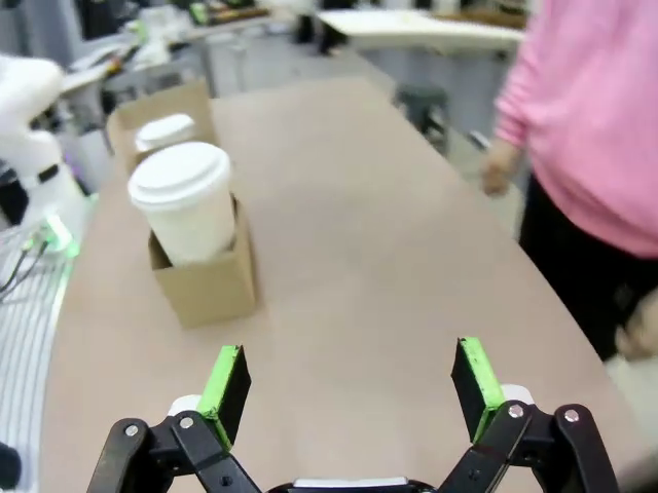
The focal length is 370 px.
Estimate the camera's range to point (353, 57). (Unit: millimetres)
3841
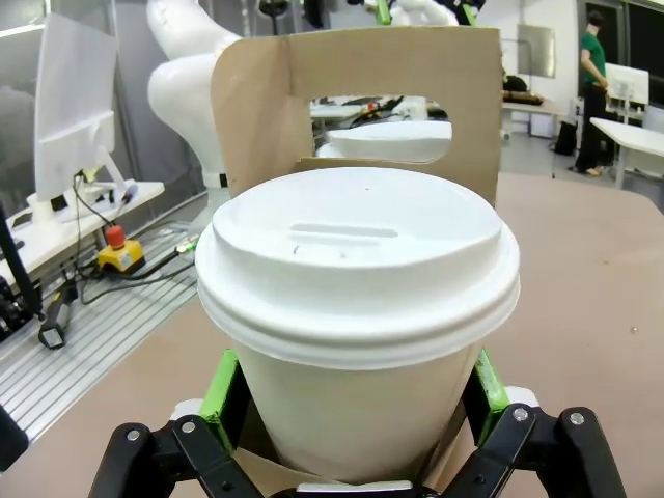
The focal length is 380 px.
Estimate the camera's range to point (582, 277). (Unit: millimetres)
349
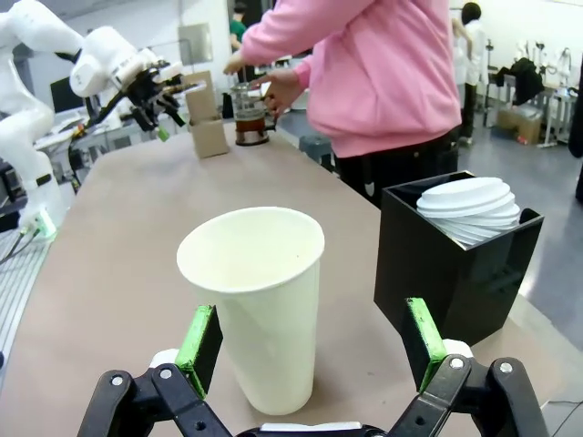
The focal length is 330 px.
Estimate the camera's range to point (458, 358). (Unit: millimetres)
89
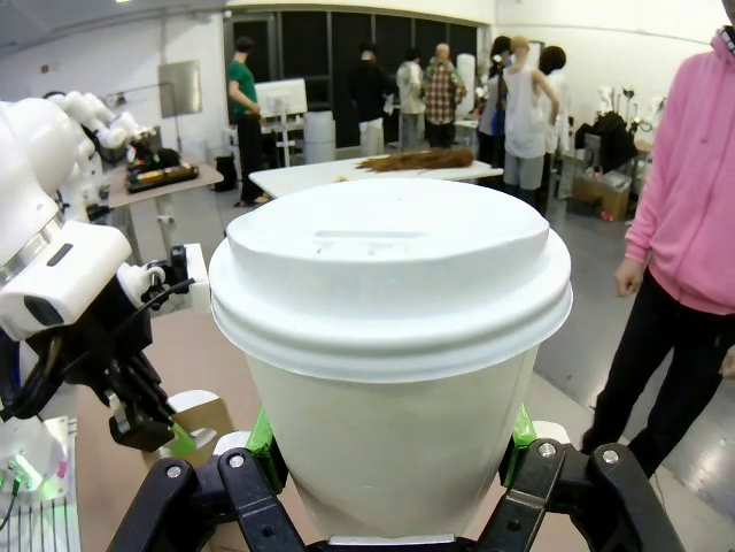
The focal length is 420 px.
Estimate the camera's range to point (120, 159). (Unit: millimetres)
1857
